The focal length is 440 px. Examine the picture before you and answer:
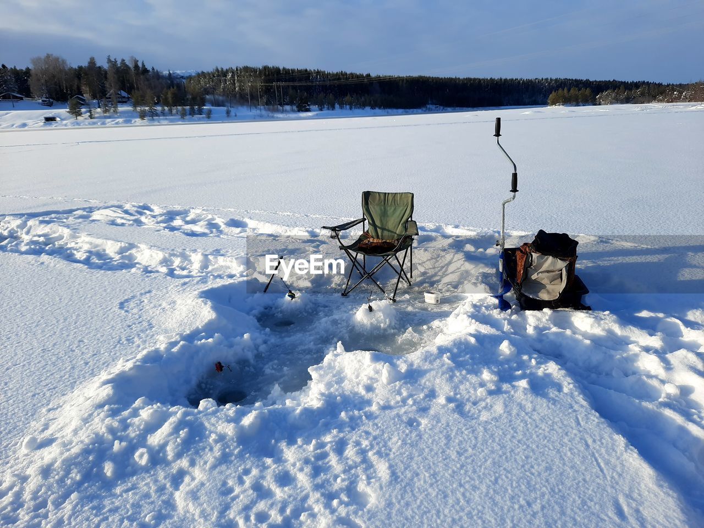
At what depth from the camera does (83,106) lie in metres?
50.9

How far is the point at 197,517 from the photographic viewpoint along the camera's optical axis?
1.50 meters

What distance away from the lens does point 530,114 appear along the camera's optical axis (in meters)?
25.4

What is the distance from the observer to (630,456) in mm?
1690

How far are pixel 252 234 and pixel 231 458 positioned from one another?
337cm

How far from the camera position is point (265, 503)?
1534mm

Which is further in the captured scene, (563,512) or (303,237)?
(303,237)

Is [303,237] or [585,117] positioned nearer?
[303,237]

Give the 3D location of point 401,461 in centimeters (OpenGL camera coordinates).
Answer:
(19, -77, -170)

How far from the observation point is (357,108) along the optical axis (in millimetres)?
54406

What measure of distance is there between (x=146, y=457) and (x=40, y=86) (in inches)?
2692

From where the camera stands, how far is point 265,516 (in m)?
1.49

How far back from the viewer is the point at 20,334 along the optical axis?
2.78 meters

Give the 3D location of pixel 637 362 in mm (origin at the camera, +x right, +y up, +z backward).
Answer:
(1516, -524, -2326)

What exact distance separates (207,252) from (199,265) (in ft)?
0.96

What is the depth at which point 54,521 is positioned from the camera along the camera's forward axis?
150cm

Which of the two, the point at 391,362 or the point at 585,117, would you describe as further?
the point at 585,117

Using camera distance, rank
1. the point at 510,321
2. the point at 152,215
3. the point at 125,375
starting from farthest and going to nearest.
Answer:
the point at 152,215 > the point at 510,321 > the point at 125,375

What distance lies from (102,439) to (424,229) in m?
3.65

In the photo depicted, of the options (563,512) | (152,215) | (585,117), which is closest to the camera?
(563,512)

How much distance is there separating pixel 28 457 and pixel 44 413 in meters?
0.31

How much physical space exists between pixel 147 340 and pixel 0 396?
73 cm

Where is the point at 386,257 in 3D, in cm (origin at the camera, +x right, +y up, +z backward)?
(27, 5, -343)
